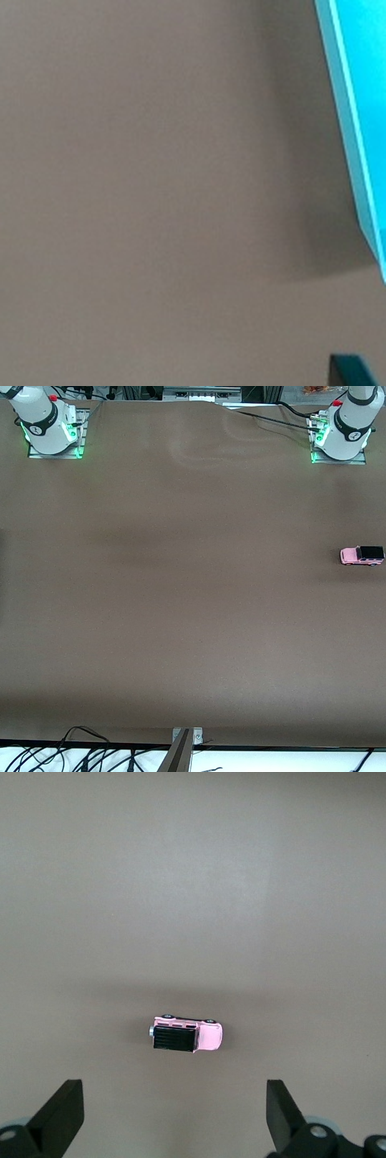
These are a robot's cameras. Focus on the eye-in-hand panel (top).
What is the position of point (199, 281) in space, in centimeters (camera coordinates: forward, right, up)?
(61.4, 0.6, -8.1)

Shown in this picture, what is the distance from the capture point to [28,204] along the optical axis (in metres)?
0.590

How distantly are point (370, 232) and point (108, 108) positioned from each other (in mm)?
248

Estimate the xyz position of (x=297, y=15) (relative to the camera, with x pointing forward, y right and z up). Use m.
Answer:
(0.544, 0.090, 0.153)

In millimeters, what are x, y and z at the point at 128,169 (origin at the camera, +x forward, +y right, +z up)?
(582, -59, 22)

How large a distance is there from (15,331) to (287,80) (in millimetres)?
350

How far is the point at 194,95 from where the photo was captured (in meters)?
0.563

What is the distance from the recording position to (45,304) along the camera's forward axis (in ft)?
2.029

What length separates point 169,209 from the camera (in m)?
0.593

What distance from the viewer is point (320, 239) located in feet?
1.979

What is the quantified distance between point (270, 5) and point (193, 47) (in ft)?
0.249

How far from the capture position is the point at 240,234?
60.1 centimetres

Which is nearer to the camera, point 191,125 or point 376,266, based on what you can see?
point 191,125

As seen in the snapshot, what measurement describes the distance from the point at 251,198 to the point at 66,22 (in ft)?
0.744

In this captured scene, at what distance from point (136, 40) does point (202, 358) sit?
0.311 m

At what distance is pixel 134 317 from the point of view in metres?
0.624

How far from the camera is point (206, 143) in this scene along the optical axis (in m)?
0.576

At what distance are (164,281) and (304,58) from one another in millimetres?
242

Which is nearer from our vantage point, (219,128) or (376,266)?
(219,128)

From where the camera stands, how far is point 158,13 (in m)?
0.542
